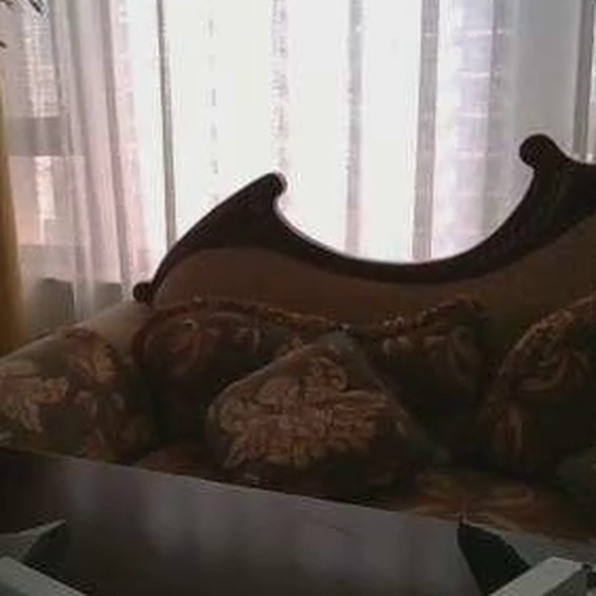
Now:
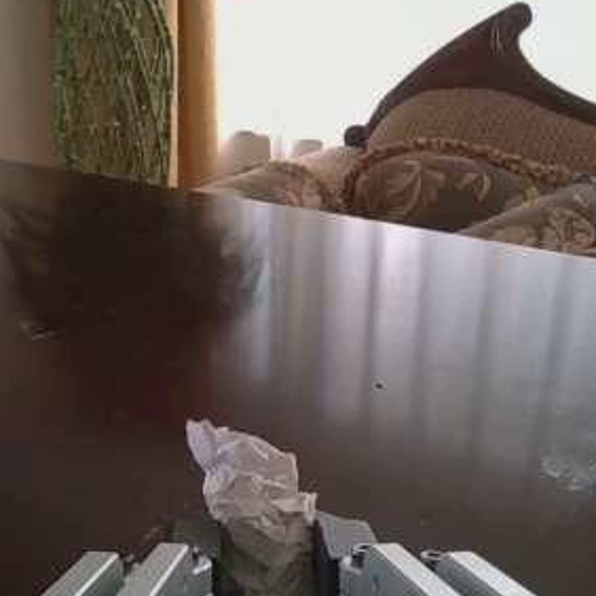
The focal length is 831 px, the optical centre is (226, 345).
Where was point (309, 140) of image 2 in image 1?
[109, 285]
